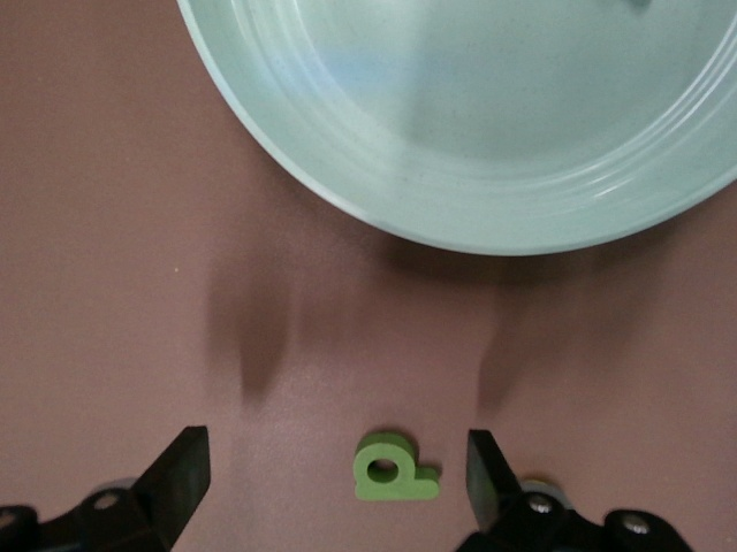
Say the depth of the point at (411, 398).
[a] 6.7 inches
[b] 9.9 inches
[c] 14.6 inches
[a]
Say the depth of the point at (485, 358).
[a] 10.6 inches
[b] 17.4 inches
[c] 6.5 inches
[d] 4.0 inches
[c]
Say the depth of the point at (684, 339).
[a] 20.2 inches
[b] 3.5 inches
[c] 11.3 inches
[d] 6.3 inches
[d]
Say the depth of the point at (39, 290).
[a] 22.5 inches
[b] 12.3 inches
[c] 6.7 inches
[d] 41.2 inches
[c]
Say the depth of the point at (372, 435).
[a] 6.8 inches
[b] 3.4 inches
[a]
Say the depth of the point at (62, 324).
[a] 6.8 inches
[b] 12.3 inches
[a]
